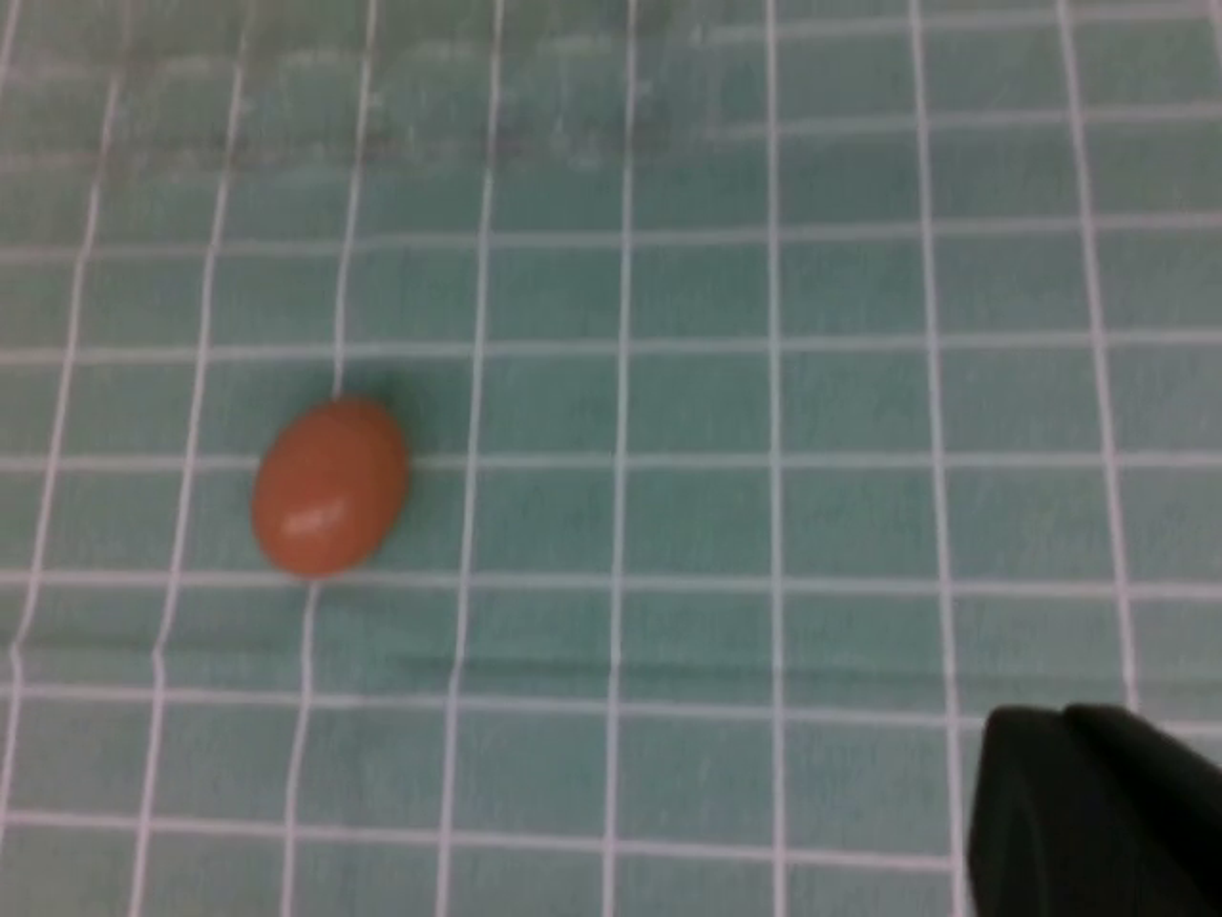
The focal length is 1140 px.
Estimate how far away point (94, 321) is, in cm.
39.5
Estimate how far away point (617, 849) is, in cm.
33.5
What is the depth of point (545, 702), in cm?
34.7
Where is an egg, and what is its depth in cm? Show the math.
Location: (329, 497)
Edge pixels: (279, 564), (383, 408)
Apparent span = sqrt((383 - 279)**2 + (564 - 408)**2) = 187 px
Physical span ~ 5.5 cm
Distance from the camera = focal length * physical span / apparent span = 1140 * 5.5 / 187 = 33.5 cm
